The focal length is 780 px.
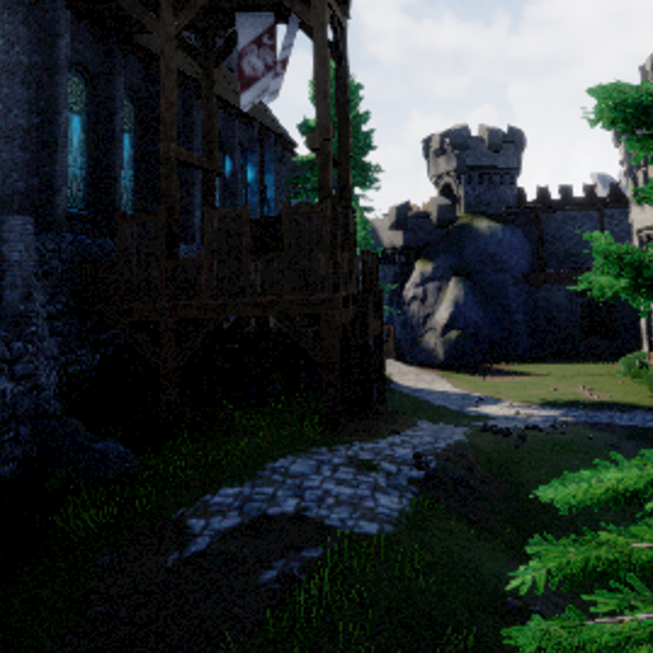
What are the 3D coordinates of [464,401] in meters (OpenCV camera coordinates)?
(7.10, 3.55, 40.10)

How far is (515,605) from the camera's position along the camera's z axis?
11.6m

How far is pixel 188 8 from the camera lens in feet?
60.9

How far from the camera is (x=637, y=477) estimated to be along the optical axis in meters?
3.51

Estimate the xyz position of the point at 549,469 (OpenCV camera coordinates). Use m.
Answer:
(5.74, 3.50, 20.36)

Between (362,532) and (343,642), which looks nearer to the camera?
(343,642)

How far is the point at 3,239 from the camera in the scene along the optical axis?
53.8 feet

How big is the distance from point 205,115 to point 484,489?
12501mm

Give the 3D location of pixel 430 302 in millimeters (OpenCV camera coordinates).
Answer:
(7676, -1906, 56316)

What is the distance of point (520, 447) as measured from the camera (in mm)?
21701

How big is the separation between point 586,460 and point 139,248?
46.8ft

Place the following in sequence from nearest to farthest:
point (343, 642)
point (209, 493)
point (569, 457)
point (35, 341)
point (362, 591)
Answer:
point (343, 642), point (362, 591), point (209, 493), point (35, 341), point (569, 457)

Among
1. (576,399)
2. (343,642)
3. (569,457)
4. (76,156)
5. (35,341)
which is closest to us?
(343,642)

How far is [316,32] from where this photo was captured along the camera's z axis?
17986 mm

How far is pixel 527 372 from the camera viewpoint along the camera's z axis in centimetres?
4761

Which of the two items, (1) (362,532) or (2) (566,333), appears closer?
(1) (362,532)

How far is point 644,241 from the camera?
151 ft

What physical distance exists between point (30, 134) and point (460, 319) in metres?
38.9

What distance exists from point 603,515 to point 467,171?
143ft

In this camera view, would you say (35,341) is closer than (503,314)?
Yes

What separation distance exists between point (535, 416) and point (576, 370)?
13299 mm

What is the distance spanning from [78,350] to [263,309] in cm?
441

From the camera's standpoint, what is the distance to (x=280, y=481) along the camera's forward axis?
48.6ft
